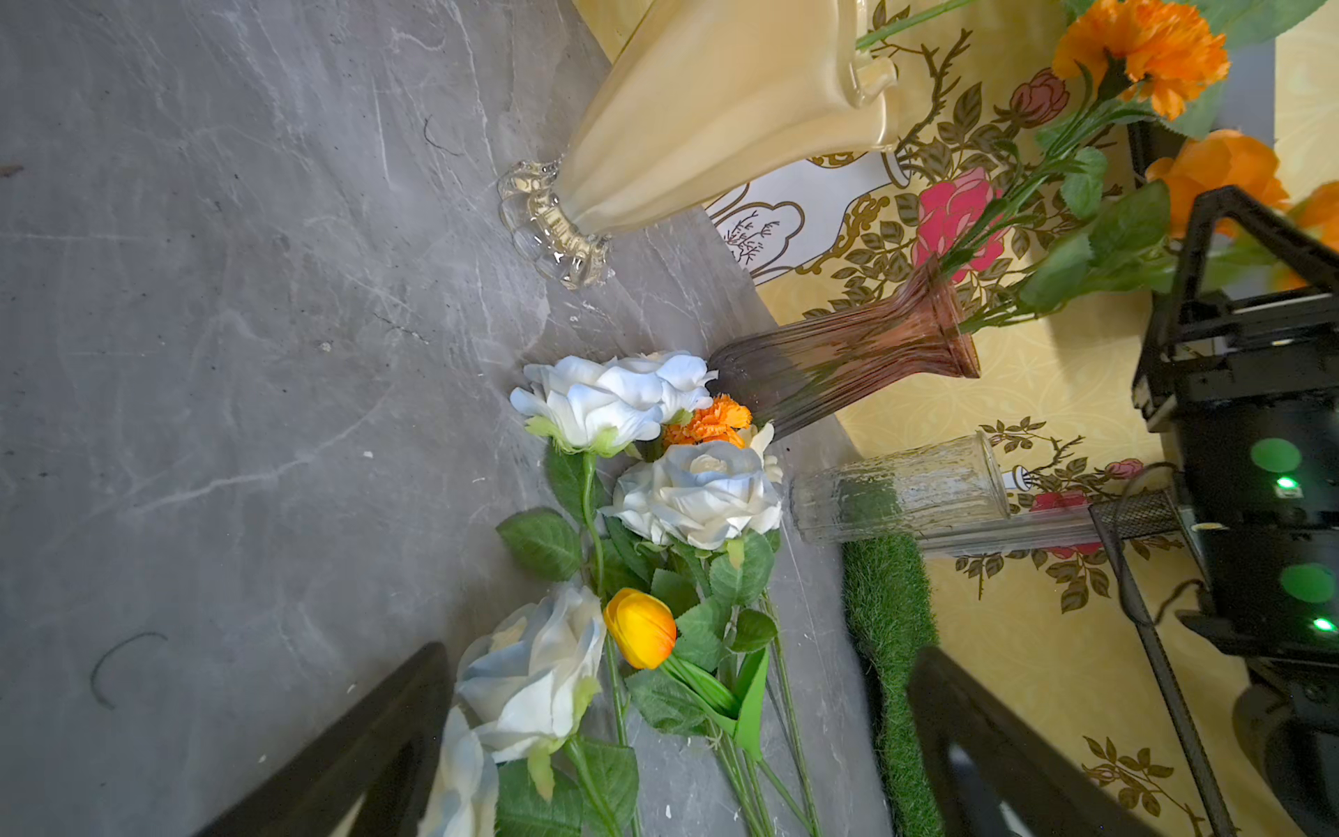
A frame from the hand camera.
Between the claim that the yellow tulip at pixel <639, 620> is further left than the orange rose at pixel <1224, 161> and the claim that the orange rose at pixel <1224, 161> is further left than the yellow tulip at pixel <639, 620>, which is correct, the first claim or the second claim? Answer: the first claim
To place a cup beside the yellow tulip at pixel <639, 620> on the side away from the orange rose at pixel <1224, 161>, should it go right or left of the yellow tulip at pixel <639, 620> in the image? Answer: left
